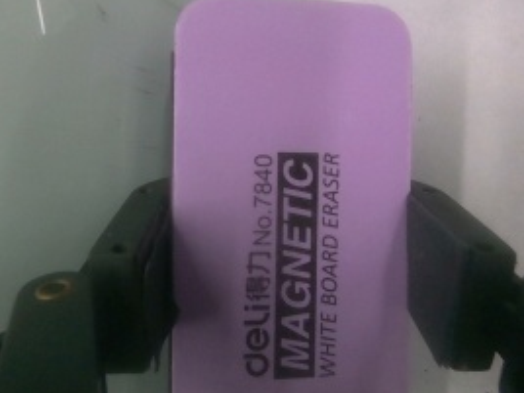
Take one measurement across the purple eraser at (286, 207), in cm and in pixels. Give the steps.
Real span ≈ 4.4 cm
Edges: (173, 207), (405, 207)
Apparent span = 405 − 173 = 232 px
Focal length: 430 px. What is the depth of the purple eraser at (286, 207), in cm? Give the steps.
Depth = focal length × real span ÷ apparent span = 430 × 4.4 ÷ 232 = 8.2 cm
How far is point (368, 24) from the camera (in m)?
0.081
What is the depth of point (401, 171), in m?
0.081
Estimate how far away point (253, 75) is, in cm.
8.0
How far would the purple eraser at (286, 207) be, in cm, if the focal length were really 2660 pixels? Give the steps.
Depth = focal length × real span ÷ apparent span = 2660 × 4.4 ÷ 232 = 50.4 cm
